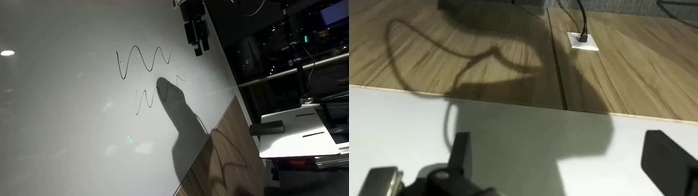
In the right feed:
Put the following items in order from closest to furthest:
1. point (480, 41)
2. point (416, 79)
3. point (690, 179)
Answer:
1. point (690, 179)
2. point (416, 79)
3. point (480, 41)

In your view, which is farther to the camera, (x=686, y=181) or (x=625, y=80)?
(x=625, y=80)

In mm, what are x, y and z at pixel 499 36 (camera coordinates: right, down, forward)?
(-77, -193, 998)

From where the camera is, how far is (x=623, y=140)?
0.586m

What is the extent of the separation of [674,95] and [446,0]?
3.134ft

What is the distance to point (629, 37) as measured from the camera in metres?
1.141

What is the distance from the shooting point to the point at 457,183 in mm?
105

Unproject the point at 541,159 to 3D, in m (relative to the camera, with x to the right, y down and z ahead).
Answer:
(0.028, 0.099, 0.512)

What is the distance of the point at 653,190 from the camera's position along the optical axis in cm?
48.2

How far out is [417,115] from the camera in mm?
577

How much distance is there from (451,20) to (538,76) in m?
0.476

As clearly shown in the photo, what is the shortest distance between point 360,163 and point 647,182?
43.6 cm

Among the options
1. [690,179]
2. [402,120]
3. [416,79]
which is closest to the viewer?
[690,179]

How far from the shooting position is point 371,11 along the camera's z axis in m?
1.106

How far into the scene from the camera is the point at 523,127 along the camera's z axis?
58.6 centimetres

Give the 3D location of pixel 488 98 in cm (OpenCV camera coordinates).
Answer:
(-7.4, 0.0, 66.0)

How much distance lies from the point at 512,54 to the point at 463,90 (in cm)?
25.0

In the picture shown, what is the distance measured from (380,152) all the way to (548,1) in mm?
1057

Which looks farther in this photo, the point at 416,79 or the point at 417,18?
the point at 417,18

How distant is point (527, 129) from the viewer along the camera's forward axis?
0.582 metres

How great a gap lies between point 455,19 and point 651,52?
0.655 metres

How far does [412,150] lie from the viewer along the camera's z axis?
1.615 feet

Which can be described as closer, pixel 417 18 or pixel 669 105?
pixel 669 105
